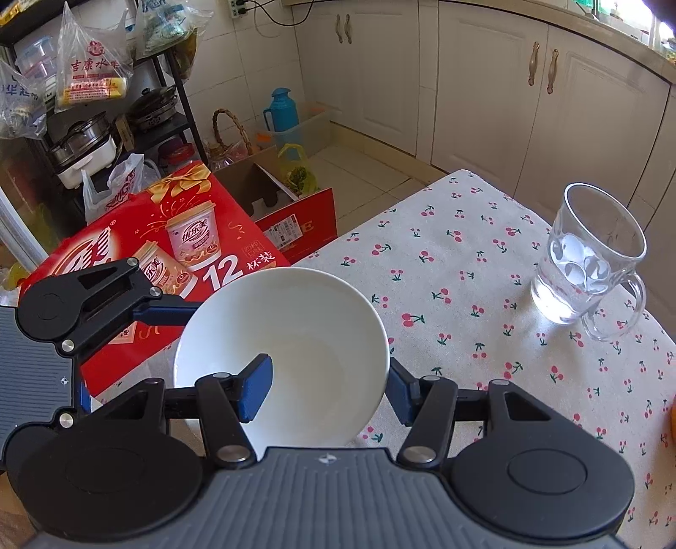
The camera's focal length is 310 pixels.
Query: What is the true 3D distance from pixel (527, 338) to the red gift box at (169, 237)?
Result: Roughly 16.2 inches.
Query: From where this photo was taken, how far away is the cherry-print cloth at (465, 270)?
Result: Roughly 10.2 inches.
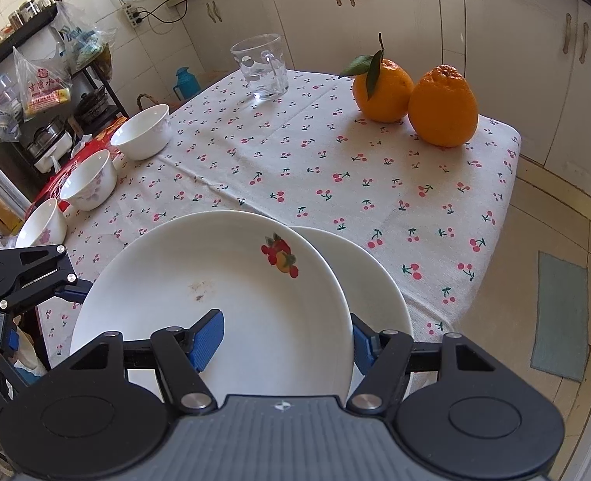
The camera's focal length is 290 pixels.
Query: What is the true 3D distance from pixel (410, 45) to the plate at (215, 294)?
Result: Roughly 43.4 inches.
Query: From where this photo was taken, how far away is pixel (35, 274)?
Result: Roughly 6.1 inches.
